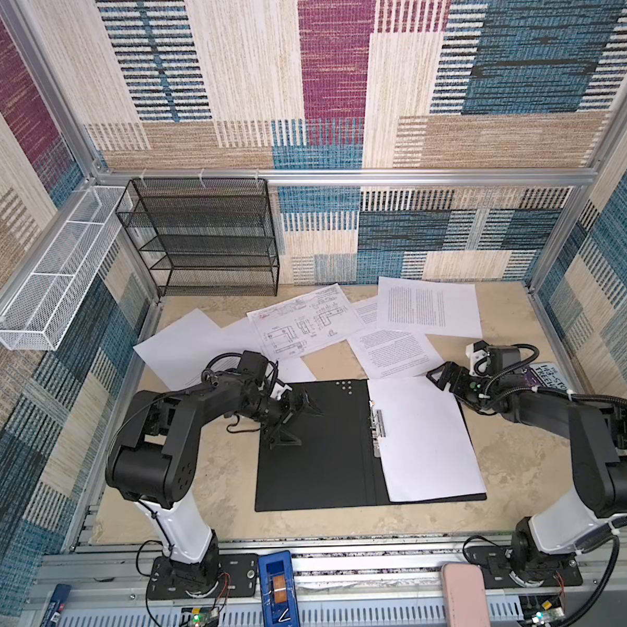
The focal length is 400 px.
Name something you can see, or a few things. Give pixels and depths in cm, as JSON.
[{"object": "black wire mesh shelf", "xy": [196, 236], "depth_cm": 112.8}]
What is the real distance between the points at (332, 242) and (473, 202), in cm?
39.7
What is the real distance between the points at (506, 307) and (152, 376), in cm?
101.3
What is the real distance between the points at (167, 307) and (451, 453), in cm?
89.6
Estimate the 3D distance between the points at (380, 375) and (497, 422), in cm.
29.9
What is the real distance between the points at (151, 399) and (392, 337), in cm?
72.0
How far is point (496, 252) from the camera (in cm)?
119.2
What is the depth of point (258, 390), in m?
0.776
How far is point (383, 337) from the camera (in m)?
1.111
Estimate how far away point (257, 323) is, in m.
1.159
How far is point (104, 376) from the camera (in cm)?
99.7
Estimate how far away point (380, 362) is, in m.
1.054
